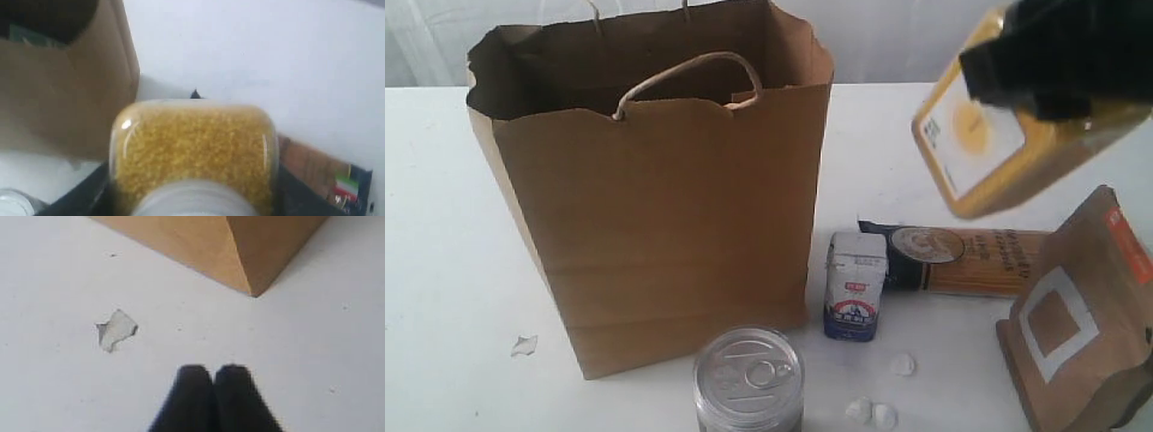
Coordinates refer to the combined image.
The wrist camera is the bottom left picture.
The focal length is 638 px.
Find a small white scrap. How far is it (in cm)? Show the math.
Pixel: (117, 329)
Opposite edges: (97, 342), (130, 318)
Span in the image = √((130 - 97)² + (342 - 318)²) = 41 px
Actual span ≈ 2.0 cm
Distance = focal length × actual span / span in the image = 638 × 2.0 / 41 = 31.1 cm
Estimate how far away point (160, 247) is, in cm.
34.6
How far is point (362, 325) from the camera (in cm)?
28.8
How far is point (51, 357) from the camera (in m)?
0.321
